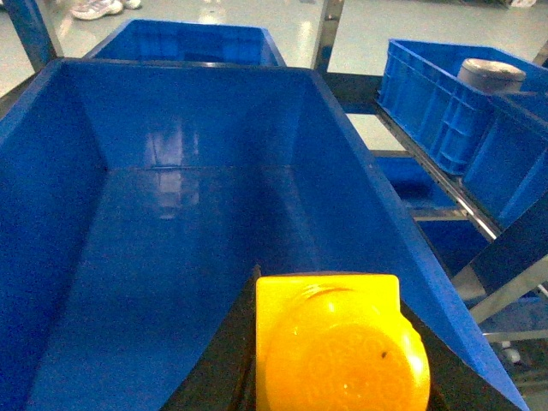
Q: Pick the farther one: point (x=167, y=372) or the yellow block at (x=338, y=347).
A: That would be point (x=167, y=372).
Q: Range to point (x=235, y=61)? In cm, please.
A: Point (x=235, y=61) sits about 81.4cm away.
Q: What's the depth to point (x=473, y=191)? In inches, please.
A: Close to 24.7in.
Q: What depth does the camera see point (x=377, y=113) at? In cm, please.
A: Maybe 92.3cm.
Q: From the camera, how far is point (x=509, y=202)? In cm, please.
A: Its depth is about 53.1cm.
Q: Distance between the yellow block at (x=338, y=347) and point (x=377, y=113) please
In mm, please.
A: I'd say 943mm.
